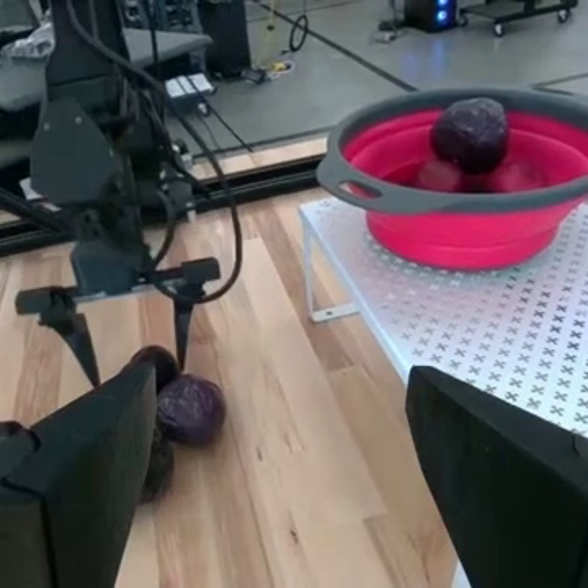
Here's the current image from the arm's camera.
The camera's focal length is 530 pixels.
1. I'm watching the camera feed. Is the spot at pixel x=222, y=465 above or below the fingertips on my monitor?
Below.
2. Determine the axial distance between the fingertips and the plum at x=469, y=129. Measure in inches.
13.1 in.
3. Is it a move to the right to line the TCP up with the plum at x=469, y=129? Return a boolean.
True
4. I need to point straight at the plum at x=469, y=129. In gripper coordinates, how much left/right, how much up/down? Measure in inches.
Right: 6.8 in / up: 1.3 in.
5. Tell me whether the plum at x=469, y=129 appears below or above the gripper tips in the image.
Above.
